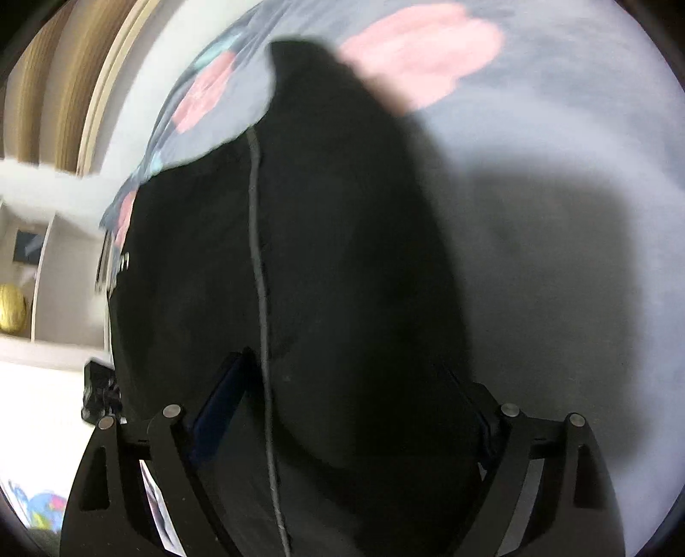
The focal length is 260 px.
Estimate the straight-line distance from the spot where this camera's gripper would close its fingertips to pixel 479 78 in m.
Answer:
0.168

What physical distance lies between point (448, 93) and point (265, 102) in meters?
0.185

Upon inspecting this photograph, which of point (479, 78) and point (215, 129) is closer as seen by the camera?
point (479, 78)

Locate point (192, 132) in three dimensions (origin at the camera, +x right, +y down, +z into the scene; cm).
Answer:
(-25.9, -26.5, 34.9)

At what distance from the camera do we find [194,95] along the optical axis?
380 mm

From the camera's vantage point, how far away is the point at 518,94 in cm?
8.2

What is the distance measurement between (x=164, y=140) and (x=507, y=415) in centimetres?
73.5

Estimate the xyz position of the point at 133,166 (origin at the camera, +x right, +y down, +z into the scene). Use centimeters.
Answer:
(-72.6, -41.3, 63.7)

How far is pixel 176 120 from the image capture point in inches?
16.69

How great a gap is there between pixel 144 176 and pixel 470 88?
840mm

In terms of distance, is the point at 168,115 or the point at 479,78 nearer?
the point at 479,78

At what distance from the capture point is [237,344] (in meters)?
0.125

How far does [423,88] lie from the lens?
11.3 cm

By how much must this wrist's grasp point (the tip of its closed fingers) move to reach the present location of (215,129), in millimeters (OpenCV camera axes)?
(-167, -240, 145)

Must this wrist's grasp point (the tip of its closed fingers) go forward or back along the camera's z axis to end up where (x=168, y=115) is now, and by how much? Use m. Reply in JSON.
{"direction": "forward", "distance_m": 0.332}

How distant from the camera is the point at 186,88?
16.11 inches

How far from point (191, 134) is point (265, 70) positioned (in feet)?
0.690

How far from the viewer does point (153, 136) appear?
0.527 m

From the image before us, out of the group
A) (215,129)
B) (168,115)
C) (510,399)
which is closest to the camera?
(510,399)

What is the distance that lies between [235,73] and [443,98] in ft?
1.215

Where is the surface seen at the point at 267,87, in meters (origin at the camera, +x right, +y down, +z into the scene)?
(-0.078, -0.209, 0.214)

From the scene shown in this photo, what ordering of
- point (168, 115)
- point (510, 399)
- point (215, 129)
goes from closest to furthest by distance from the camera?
point (510, 399)
point (215, 129)
point (168, 115)

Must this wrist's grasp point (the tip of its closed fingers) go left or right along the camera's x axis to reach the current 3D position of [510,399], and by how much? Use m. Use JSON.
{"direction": "right", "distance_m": 0.066}

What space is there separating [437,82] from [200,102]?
1.549 feet

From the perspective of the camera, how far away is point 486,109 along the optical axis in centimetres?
9.4

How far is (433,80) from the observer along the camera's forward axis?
0.361ft
